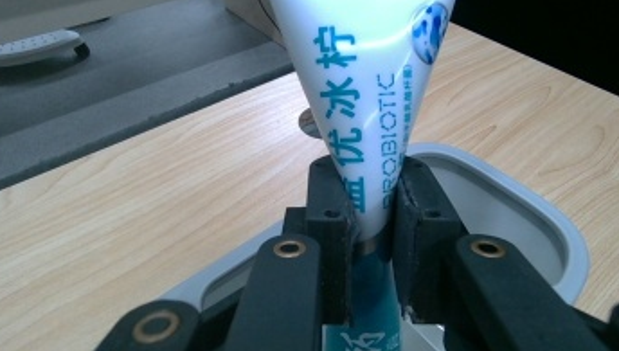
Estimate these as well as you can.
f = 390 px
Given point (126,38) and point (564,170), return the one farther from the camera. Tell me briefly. My answer is point (126,38).
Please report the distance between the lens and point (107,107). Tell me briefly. Around 1.371 m.
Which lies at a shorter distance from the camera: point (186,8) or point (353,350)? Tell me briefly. Pretty sure it's point (353,350).
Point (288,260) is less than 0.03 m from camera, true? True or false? False.
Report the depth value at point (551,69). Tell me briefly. The camera is 0.399 m from point (551,69).
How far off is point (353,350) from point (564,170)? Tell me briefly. Looks like 0.279 m.
